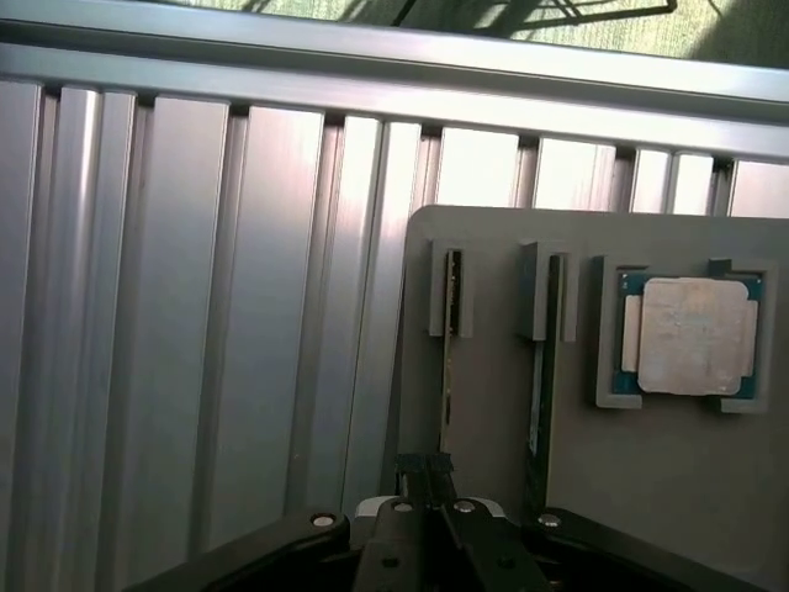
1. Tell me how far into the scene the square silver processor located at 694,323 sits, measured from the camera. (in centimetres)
17.7 centimetres
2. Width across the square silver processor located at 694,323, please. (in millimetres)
49 millimetres
